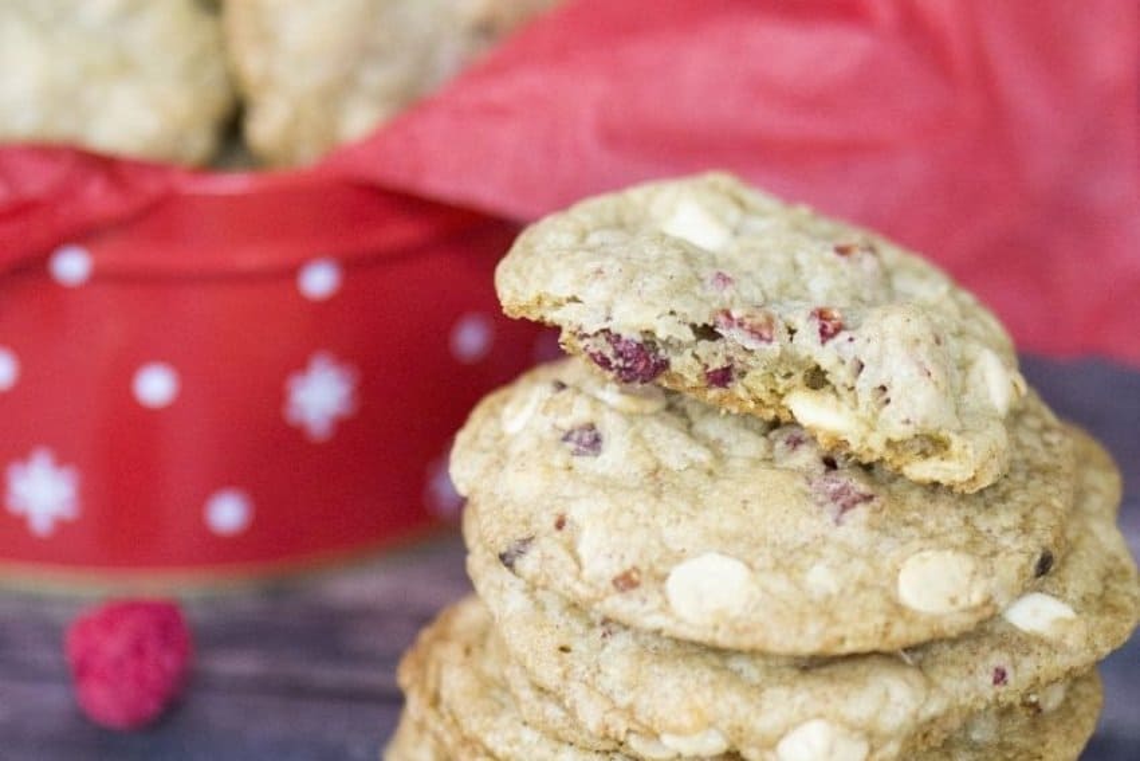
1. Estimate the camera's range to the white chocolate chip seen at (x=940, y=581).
around 26.6 cm
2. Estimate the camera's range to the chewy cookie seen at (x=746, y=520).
around 27.2 cm
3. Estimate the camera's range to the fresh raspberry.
around 35.1 cm
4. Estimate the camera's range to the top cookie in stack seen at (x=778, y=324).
around 27.1 cm
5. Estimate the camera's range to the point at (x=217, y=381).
around 36.5 cm
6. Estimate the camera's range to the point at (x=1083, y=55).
around 37.3 cm
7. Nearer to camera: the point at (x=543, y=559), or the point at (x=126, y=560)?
the point at (x=543, y=559)
